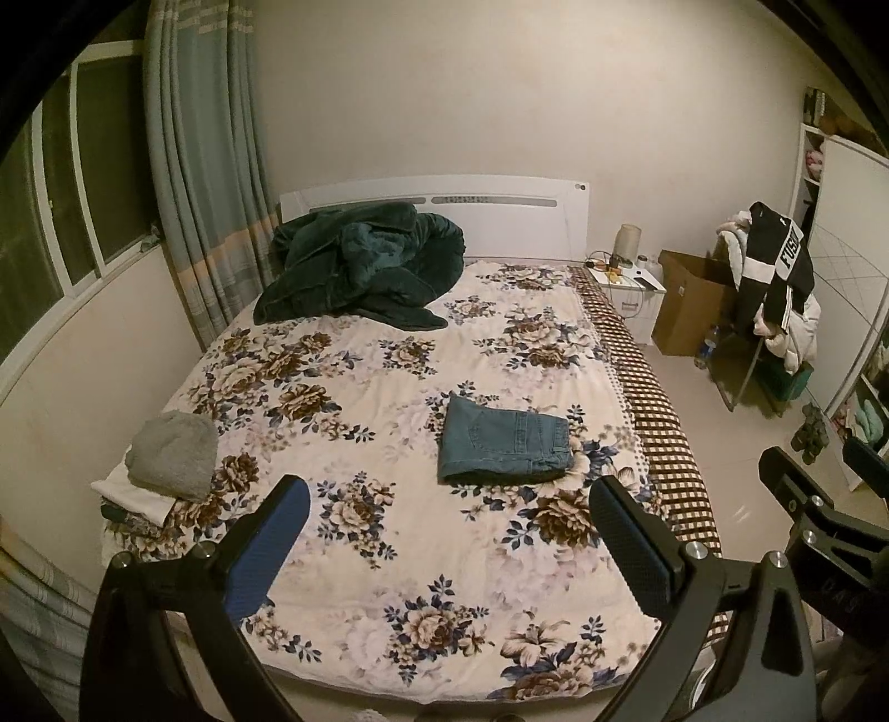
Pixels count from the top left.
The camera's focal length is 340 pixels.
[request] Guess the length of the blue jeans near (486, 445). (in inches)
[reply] About 12.5 in, I think.
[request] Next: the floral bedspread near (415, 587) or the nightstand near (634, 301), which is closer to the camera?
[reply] The floral bedspread is closest.
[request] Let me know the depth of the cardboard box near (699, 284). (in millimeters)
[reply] The cardboard box near (699, 284) sits about 1501 mm away.
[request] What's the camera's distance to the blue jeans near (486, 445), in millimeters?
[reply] Its depth is about 796 mm.
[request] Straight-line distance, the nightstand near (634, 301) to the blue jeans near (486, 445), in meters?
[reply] About 1.432 m, straight-line.
